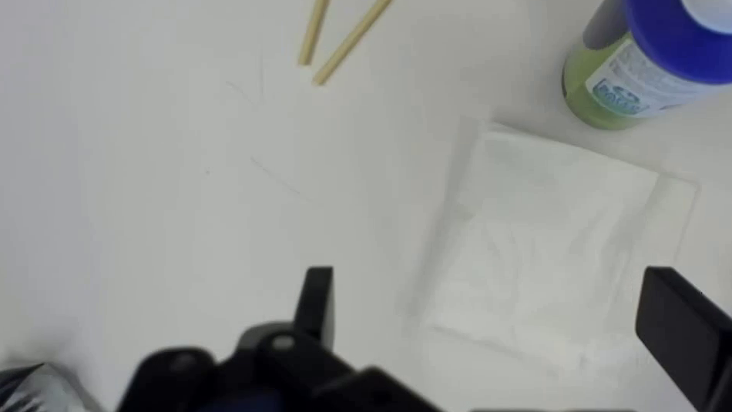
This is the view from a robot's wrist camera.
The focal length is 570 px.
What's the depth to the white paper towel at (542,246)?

roughly 30 centimeters

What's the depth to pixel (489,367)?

roughly 31 centimeters

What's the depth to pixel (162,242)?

roughly 34 centimeters

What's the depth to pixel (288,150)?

roughly 32 centimeters

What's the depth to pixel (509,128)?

roughly 30 centimeters

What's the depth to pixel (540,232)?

roughly 30 centimeters

